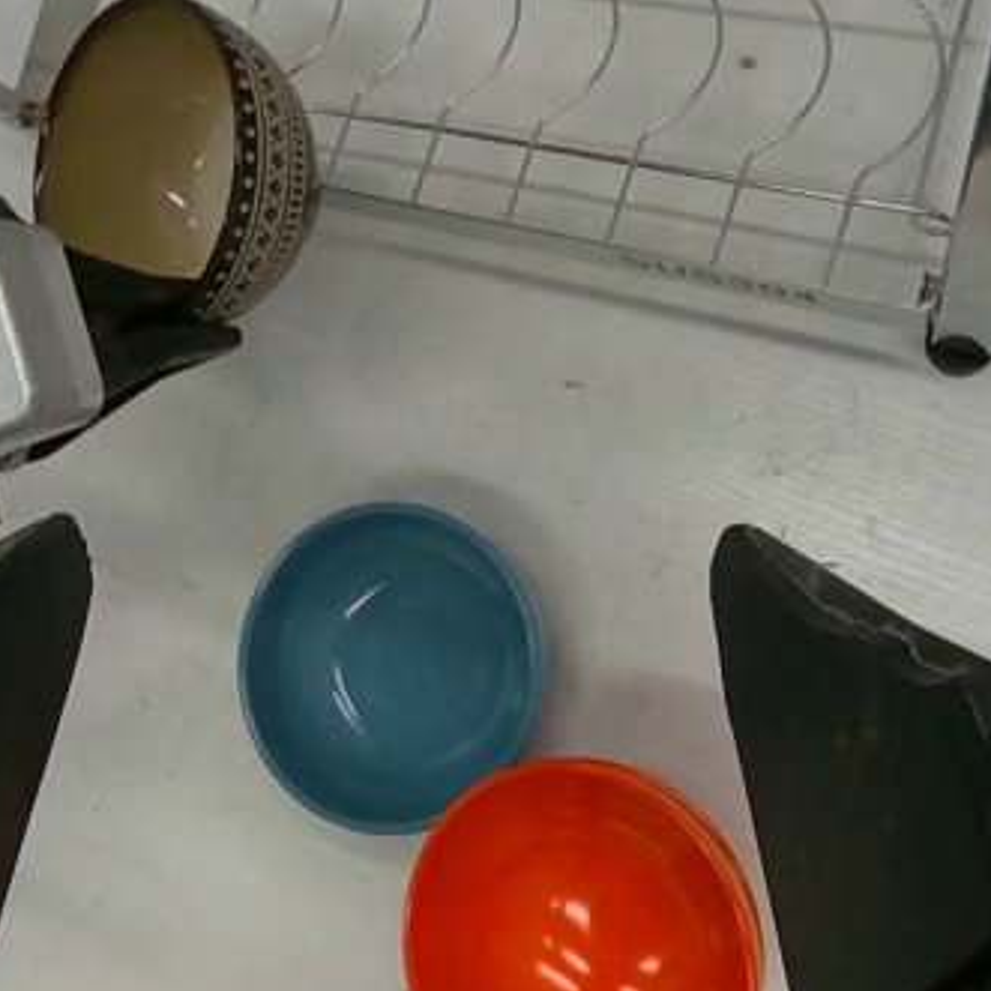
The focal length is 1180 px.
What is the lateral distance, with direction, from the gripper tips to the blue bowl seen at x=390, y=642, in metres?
0.017 m left
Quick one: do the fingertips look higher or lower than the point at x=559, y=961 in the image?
higher
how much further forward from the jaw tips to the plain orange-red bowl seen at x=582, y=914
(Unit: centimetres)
3.1 cm
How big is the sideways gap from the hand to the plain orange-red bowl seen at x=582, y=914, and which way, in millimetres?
49 mm right
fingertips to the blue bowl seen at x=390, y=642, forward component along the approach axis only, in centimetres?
14.2 cm
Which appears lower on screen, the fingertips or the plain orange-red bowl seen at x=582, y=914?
the plain orange-red bowl seen at x=582, y=914
